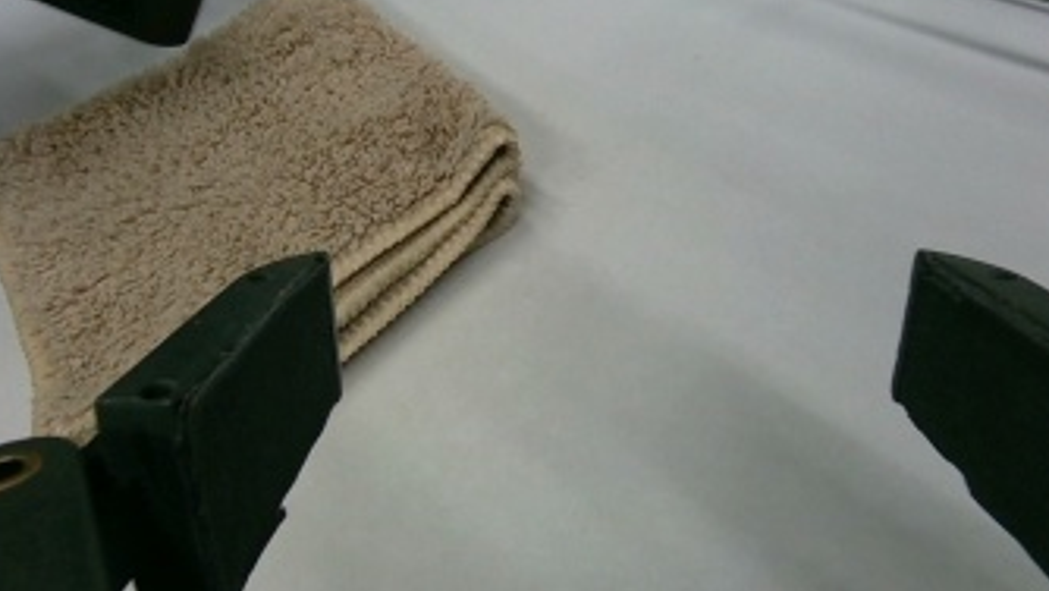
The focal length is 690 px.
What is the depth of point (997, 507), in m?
0.078
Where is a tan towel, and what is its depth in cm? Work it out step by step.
Position in the image: (303, 139)
Edges: (21, 330), (467, 85)
Size in pixels = √((467 - 21)² + (330 - 85)²) = 509 px
Physical size ≈ 12.9 cm
Depth = focal length × physical size / size in pixels = 690 × 12.9 / 509 = 17.5 cm
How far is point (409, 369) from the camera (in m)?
0.160
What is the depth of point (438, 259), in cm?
16.6
